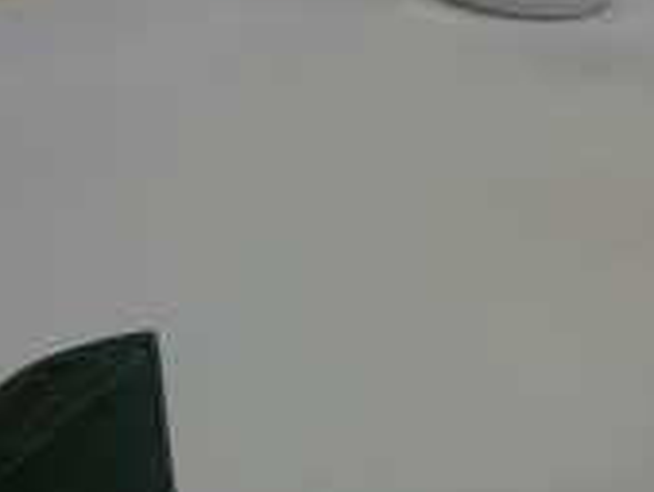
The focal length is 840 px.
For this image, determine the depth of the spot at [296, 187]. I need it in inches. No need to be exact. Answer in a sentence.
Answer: The estimated depth of the spot at [296, 187] from the camera is 12 inches.
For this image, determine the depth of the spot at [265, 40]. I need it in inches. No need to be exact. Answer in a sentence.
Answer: The estimated depth of the spot at [265, 40] from the camera is 17 inches.
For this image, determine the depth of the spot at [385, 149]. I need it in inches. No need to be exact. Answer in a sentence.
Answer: The estimated depth of the spot at [385, 149] from the camera is 13 inches.
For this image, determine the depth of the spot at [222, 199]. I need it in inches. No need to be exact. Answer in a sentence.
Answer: The estimated depth of the spot at [222, 199] from the camera is 12 inches.
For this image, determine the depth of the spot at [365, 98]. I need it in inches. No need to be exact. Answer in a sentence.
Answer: The estimated depth of the spot at [365, 98] from the camera is 15 inches.
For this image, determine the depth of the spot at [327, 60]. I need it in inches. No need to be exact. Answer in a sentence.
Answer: The estimated depth of the spot at [327, 60] from the camera is 16 inches.
